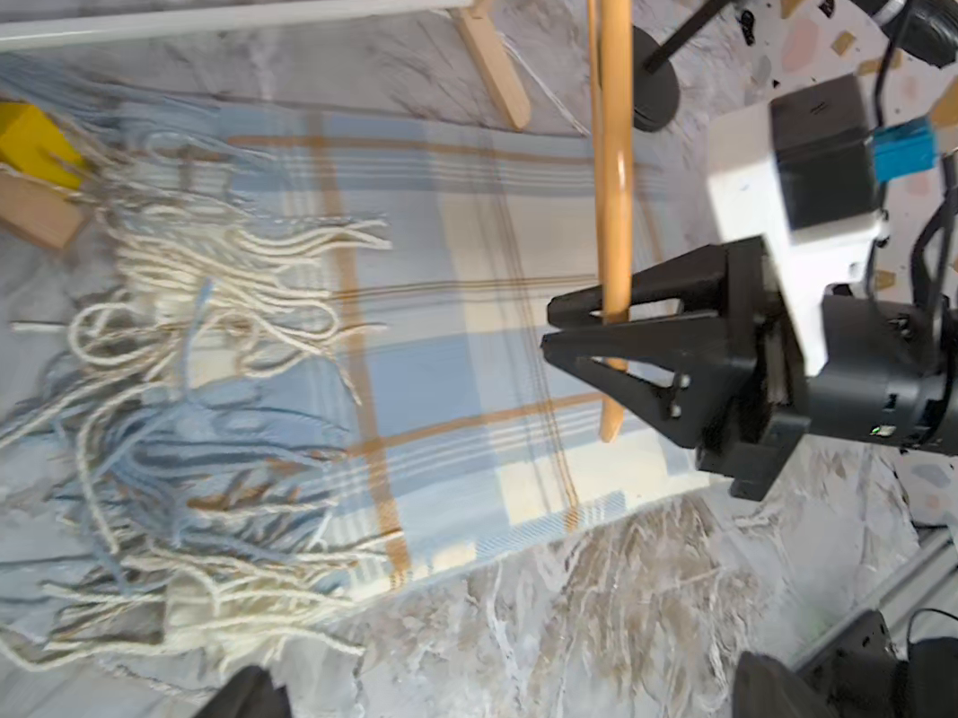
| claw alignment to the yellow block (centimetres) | 25.4 left, 3.9 up |
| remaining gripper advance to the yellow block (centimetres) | 25.9 |
